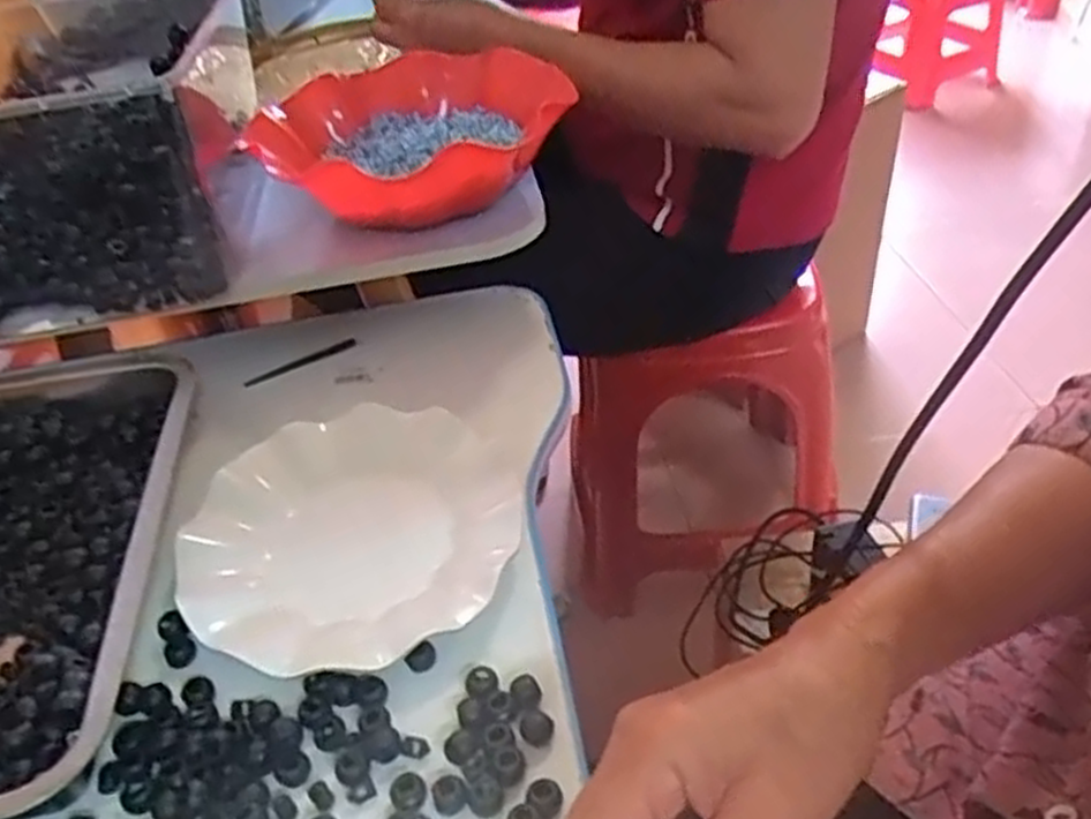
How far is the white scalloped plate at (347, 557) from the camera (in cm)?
50.6
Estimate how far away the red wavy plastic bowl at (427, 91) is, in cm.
66.8
